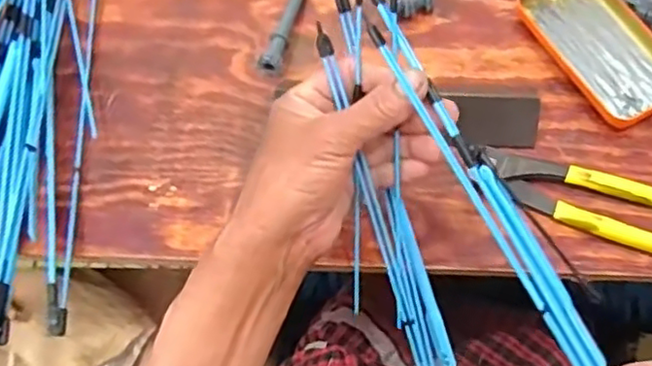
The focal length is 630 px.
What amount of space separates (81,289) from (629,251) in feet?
1.812

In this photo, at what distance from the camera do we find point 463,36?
1.706ft

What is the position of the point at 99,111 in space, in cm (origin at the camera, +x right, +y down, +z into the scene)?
(-16.5, -5.2, 53.3)

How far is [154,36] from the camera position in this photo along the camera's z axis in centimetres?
55.9

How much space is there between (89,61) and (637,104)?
431mm

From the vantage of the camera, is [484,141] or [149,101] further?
[149,101]

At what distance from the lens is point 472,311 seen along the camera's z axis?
0.689 metres

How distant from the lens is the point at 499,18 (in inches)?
20.55

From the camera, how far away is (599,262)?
407mm

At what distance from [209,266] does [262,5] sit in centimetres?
29.0

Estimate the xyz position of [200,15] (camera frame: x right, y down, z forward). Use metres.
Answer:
(-0.097, -0.136, 0.570)

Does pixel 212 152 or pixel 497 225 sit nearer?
pixel 497 225

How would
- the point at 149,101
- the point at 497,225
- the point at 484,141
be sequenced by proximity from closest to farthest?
1. the point at 497,225
2. the point at 484,141
3. the point at 149,101

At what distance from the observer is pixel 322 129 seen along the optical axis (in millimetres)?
347

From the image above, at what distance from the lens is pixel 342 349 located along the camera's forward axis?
0.609 meters

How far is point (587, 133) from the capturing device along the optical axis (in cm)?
45.9

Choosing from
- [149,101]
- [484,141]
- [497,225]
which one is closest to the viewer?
[497,225]

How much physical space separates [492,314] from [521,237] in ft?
1.184

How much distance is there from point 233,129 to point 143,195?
3.14 inches

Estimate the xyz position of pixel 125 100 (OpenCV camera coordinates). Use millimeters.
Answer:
(-147, -61, 535)

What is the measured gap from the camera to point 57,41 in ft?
1.804

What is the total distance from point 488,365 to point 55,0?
49.2cm
